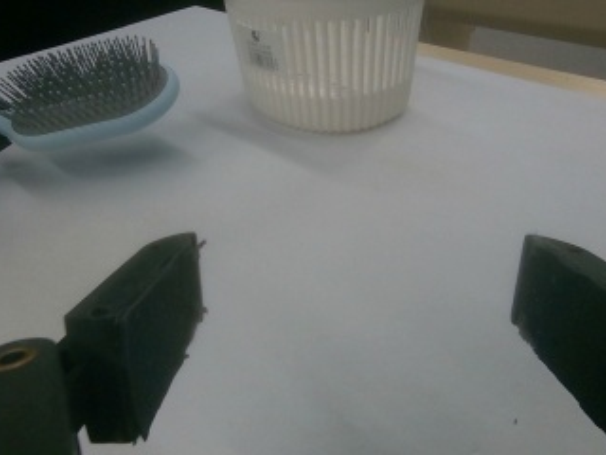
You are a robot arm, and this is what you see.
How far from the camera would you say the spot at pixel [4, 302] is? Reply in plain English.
The spot at pixel [4, 302] sits 8.5 inches from the camera.
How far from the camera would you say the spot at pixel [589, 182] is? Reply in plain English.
The spot at pixel [589, 182] sits 10.0 inches from the camera.
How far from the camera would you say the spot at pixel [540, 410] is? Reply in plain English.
The spot at pixel [540, 410] sits 6.2 inches from the camera.
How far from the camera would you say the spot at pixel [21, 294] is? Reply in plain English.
The spot at pixel [21, 294] sits 8.6 inches from the camera.
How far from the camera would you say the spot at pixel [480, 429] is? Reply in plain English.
The spot at pixel [480, 429] sits 6.0 inches from the camera.
